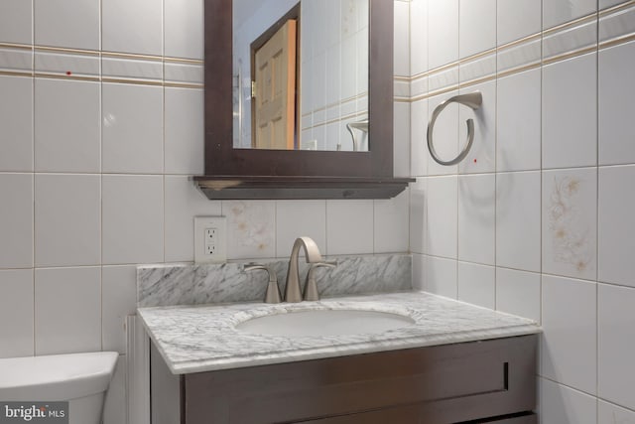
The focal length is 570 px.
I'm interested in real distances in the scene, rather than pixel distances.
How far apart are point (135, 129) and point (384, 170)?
74 centimetres

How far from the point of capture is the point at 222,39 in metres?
1.59

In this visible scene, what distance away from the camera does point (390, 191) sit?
1.78m

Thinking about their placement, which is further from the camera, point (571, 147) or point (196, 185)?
point (196, 185)

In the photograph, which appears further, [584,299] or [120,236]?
[120,236]

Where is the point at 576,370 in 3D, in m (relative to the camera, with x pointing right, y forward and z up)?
(0.56, 1.23, -0.34)

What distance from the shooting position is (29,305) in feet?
4.80

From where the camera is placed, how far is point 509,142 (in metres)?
1.42

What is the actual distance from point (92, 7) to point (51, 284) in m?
0.74

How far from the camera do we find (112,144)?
5.02 ft

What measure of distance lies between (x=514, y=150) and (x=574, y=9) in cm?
34

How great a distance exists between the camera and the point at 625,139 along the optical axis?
112 cm

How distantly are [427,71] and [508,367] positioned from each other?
907 millimetres

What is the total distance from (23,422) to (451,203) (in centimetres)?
122

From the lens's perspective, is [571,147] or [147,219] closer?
[571,147]

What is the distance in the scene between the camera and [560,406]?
4.21 ft

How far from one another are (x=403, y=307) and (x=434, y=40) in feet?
2.64

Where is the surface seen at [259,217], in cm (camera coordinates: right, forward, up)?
(-17, 169, -2)

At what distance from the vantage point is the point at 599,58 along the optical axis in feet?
3.84

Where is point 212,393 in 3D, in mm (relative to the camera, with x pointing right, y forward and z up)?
(-194, 1056, -336)

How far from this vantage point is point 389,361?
1.19 metres
